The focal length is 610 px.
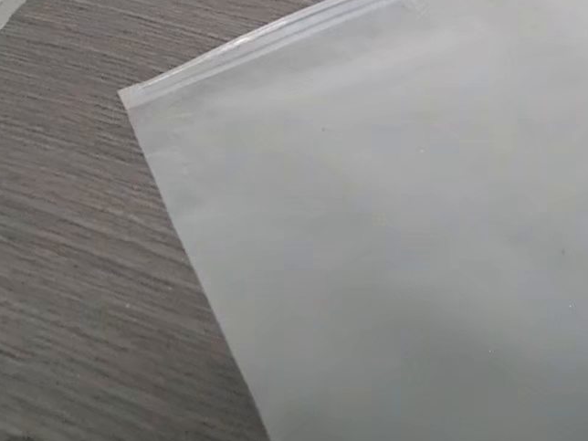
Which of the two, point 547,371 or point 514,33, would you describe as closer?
point 547,371

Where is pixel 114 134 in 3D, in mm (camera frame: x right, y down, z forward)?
(-63, -30, 218)

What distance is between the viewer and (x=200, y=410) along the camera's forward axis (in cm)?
16.7

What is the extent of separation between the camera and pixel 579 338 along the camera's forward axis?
17.1cm

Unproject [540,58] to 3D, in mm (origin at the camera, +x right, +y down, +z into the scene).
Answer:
(96, -60, 227)

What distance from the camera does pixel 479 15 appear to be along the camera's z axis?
244mm

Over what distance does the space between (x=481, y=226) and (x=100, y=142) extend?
131mm

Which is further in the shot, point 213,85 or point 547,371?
point 213,85

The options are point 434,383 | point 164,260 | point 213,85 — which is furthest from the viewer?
point 213,85

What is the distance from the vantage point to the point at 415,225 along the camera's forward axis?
19.1 cm

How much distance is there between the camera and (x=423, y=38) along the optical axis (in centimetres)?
23.8

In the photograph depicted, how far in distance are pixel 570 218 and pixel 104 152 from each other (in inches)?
6.12

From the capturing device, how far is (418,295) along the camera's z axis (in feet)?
0.587

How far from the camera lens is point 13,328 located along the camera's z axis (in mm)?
183

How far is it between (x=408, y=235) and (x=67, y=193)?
0.111 m

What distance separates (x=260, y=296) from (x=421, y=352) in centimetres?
4.7

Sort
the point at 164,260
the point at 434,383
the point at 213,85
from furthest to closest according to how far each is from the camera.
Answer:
1. the point at 213,85
2. the point at 164,260
3. the point at 434,383

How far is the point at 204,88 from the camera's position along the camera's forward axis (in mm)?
228

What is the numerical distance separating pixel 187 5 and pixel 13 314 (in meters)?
0.136

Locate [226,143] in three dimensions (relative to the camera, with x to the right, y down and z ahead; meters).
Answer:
(-0.023, -0.026, 0.212)

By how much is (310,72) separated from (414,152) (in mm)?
52

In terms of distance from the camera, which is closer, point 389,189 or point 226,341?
point 226,341

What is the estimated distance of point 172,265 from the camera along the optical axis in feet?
0.621
